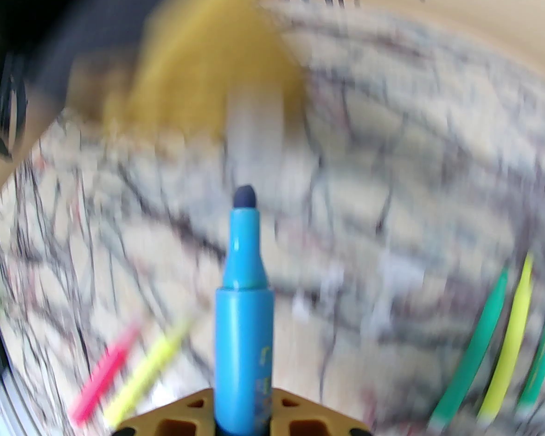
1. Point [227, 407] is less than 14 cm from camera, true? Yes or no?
yes
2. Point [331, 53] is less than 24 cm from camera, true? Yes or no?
no
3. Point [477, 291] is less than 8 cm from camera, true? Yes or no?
no
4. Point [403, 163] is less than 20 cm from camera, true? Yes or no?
no
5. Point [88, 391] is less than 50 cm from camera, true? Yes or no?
yes
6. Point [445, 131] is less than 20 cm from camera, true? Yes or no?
no
